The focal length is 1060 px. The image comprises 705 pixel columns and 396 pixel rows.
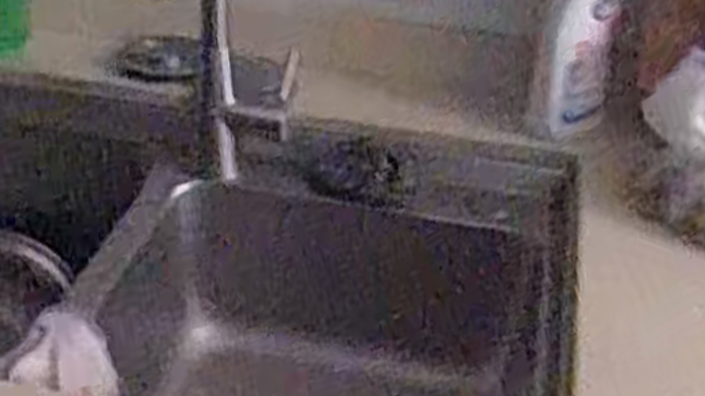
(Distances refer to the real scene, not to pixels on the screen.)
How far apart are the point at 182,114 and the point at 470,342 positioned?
1.084 feet

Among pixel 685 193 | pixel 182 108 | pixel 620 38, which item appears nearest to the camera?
pixel 685 193

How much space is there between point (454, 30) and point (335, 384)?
33.0 centimetres

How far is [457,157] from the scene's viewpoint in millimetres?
880

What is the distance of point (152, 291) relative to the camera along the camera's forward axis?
908mm

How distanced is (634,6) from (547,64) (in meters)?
0.084

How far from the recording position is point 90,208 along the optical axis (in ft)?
3.357

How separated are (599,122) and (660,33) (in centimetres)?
8.6

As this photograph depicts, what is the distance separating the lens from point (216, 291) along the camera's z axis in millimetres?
908

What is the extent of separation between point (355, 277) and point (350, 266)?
0.011m

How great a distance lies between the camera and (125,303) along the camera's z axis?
907 millimetres

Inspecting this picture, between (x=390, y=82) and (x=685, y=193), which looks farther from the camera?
(x=390, y=82)

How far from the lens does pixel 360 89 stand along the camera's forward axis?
3.202 feet

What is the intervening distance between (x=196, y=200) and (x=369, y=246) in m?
0.151

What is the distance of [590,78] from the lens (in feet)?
2.842

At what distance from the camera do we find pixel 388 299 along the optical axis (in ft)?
2.963

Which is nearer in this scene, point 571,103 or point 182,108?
point 571,103

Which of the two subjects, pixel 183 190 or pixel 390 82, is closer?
pixel 183 190

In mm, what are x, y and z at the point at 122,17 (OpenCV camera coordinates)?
(-224, -176, 1035)

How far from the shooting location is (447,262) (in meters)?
0.893

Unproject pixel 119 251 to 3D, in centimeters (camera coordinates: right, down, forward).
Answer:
(-19.7, 4.6, 89.3)

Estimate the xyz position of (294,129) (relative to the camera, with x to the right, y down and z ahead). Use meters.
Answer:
(-0.048, -0.057, 0.876)

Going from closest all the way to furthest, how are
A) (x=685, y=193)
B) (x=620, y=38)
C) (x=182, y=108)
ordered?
1. (x=685, y=193)
2. (x=620, y=38)
3. (x=182, y=108)
